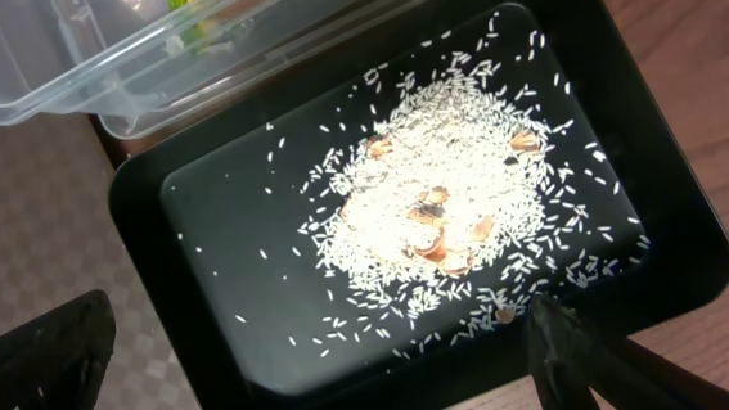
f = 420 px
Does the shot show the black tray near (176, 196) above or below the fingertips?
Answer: Above
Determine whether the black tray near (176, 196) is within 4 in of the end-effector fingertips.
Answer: Nope
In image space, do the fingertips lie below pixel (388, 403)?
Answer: Nope
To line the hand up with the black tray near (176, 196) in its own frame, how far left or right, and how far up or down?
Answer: 3.4 in left, then 1.9 in down
